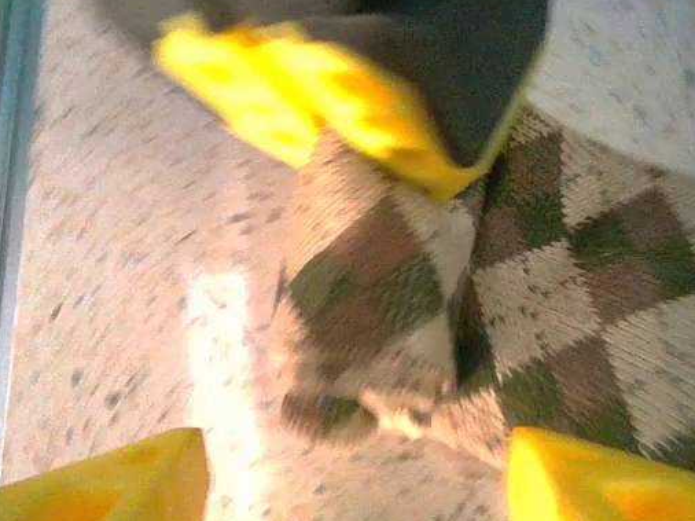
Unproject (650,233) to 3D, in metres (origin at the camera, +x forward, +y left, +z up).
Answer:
(0.121, -0.069, 0.006)

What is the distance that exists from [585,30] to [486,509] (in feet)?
0.420

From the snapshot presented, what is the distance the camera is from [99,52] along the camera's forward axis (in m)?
0.176

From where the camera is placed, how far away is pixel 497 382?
11.5 cm

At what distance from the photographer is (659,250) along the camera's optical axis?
4.70 inches

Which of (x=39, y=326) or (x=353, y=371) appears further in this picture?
(x=39, y=326)

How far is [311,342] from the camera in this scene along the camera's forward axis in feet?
0.318

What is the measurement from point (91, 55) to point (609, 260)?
168mm

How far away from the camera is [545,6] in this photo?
91mm

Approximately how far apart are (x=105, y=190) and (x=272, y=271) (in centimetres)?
6.0

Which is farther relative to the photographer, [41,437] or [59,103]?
[59,103]

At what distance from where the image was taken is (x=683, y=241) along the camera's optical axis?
0.394 feet

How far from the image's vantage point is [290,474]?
5.02 inches

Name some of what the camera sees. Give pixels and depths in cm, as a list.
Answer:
- sock (554, 293): 12.1 cm

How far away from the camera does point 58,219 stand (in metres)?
0.159

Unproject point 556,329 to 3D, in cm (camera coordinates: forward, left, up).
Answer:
(11.8, -4.6, -1.5)

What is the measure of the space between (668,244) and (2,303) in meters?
0.177

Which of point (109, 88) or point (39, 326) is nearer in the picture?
point (39, 326)
